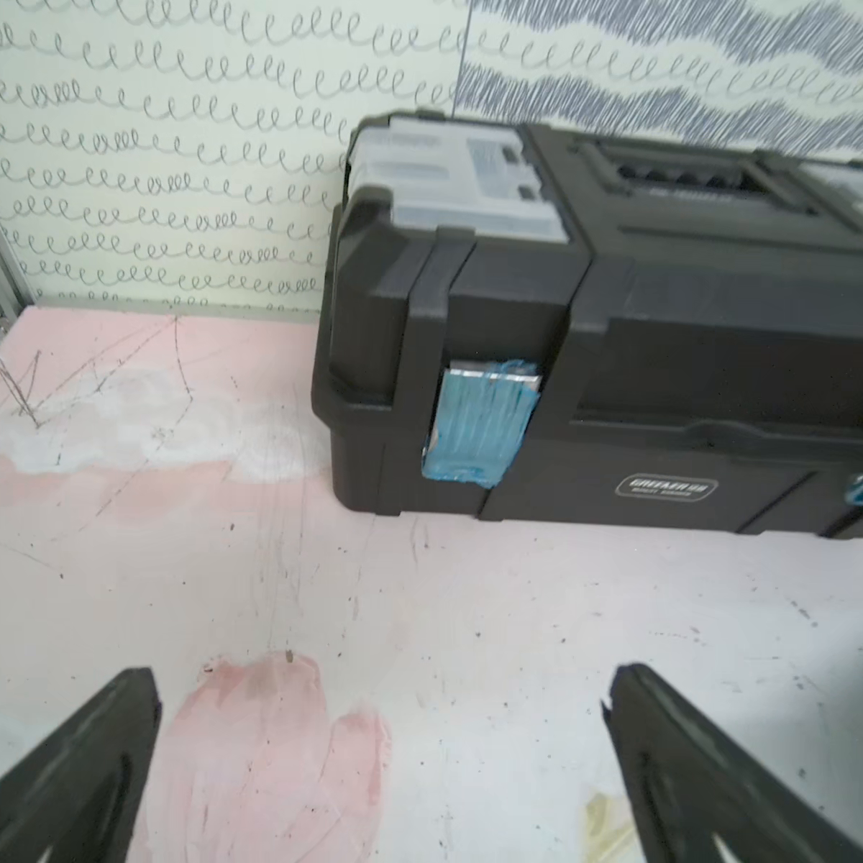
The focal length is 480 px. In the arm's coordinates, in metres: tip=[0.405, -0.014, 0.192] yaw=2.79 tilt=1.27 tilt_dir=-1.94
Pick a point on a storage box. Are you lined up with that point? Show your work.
Storage box: pixel (749, 318)
Where the gripper would land if it went straight down: (358, 841)
Offset right in the image ≈ 0.162 m
Offset up in the image ≈ 0.149 m
Image right, in the arm's axes = (cos(yaw), sin(yaw)) = (cos(2.79), sin(2.79)) = (-0.939, 0.344)
Image up, in the arm's axes = (-sin(yaw), cos(yaw)) = (-0.344, -0.939)
Move = offset right × image right + offset up × image up = 0.162 × (-0.939, 0.344) + 0.149 × (-0.344, -0.939) = (-0.203, -0.084) m
Target = tip + move = (0.405, -0.014) + (-0.203, -0.084) = (0.202, -0.098) m
Length of the move = √((-0.203)² + (-0.084)²) = 0.220 m
Lined up (within 0.02 m)? 0.220 ≥ 0.02, so no
